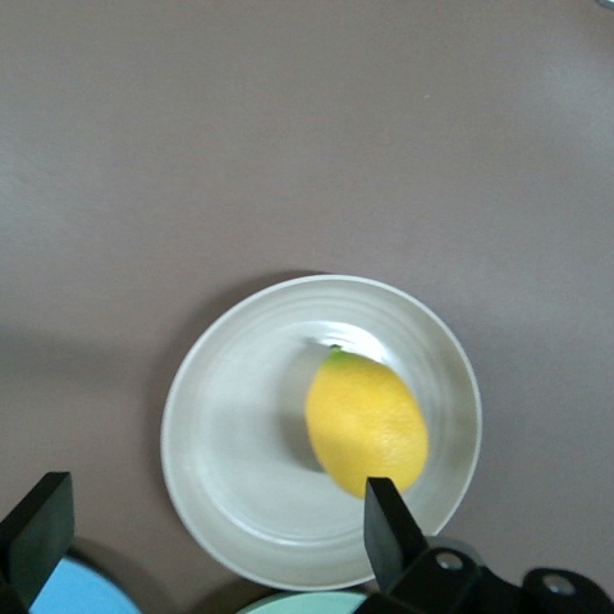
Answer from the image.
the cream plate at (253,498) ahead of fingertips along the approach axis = 142 mm
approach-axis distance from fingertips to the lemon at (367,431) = 97 mm
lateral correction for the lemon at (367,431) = 72 mm to the right
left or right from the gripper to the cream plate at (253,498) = Right
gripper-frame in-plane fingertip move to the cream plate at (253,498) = 12 mm to the right; 67 mm down
